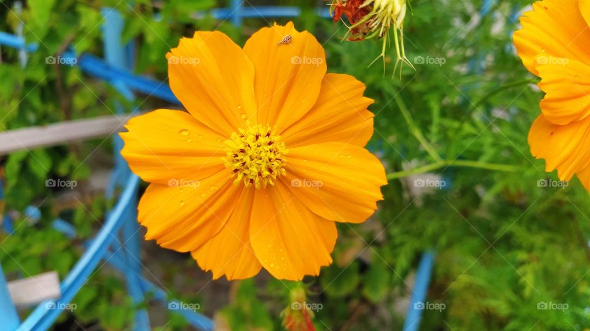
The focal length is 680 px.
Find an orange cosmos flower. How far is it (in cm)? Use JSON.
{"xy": [255, 155], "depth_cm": 15.9}
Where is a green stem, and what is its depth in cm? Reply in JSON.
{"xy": [453, 163], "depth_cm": 21.5}
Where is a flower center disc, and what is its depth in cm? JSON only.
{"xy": [255, 156], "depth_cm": 15.9}
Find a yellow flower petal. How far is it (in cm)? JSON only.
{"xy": [284, 73], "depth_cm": 15.7}
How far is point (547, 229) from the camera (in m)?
0.237
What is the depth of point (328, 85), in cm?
15.7
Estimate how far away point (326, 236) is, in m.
0.159
